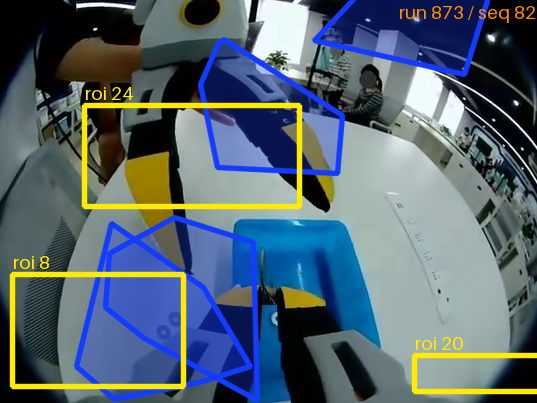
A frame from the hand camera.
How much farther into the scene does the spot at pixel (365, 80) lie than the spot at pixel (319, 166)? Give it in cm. Approximately 135.0 centimetres.
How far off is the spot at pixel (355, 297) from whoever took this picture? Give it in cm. 14.8 centimetres, roughly.
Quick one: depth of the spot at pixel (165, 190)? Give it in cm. The spot at pixel (165, 190) sits about 6.6 centimetres away.
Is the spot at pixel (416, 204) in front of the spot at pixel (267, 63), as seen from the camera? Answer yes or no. Yes
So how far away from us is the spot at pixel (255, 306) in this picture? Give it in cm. Estimated at 8.2 centimetres.
